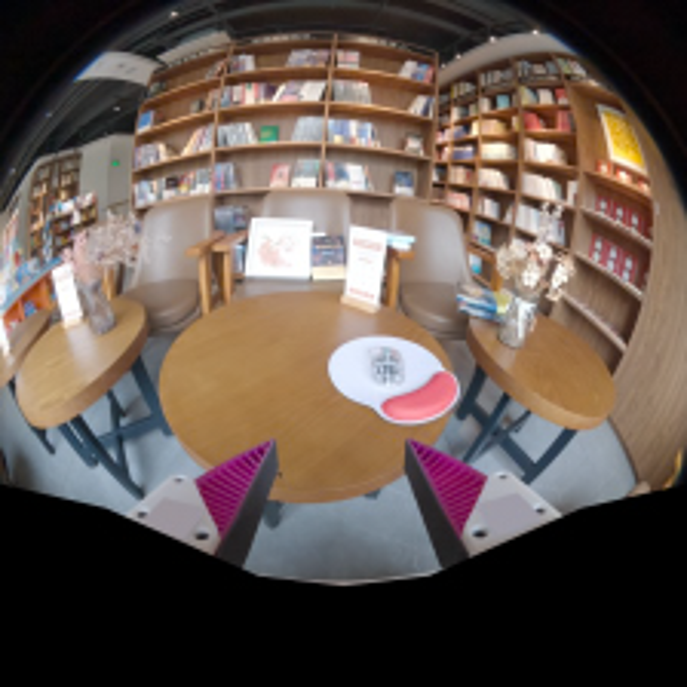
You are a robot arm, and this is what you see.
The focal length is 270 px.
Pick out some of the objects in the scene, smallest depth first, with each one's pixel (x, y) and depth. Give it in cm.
- round wooden side table: [249, 372], 47.5 cm
- round wooden side table: [553, 372], 55.3 cm
- glass vase: [519, 317], 59.3 cm
- white sign stand: [366, 249], 66.5 cm
- brown leather chair: [173, 271], 112.9 cm
- white framed picture: [277, 246], 115.7 cm
- book: [329, 262], 118.2 cm
- brown leather chair: [427, 283], 130.8 cm
- book: [268, 133], 164.0 cm
- book: [308, 170], 175.7 cm
- book: [280, 173], 191.1 cm
- book: [403, 182], 196.5 cm

